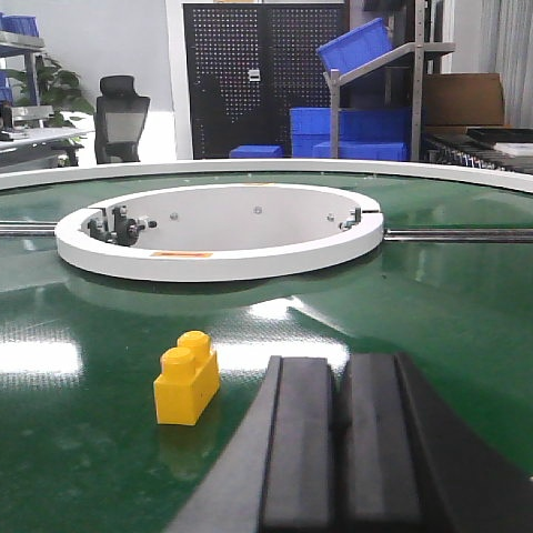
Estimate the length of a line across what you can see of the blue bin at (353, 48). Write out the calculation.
Real size ≈ 34.1 cm
Endpoints: (324, 64), (387, 32)
Size in pixels = sqrt((387 - 324)^2 + (64 - 32)^2) = 71 px
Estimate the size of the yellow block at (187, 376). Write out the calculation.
Real size ≈ 7.6 cm
Endpoints: (187, 332), (187, 424)
Size in pixels = 424 - 332 = 92 px
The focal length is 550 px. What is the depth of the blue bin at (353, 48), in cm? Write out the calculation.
Distance from the camera = focal length * real size / size in pixels = 550 * 34.1 / 71 = 264.2 cm
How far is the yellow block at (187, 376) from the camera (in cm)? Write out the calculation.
Distance from the camera = focal length * real size / size in pixels = 550 * 7.6 / 92 = 45.4 cm
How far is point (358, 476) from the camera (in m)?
0.09
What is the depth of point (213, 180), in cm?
170.4
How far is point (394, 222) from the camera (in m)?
1.13
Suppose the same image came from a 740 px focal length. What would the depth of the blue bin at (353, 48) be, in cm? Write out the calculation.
Distance from the camera = focal length * real size / size in pixels = 740 * 34.1 / 71 = 355.4 cm
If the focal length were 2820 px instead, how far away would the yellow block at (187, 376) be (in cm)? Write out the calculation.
Distance from the camera = focal length * real size / size in pixels = 2820 * 7.6 / 92 = 233.0 cm
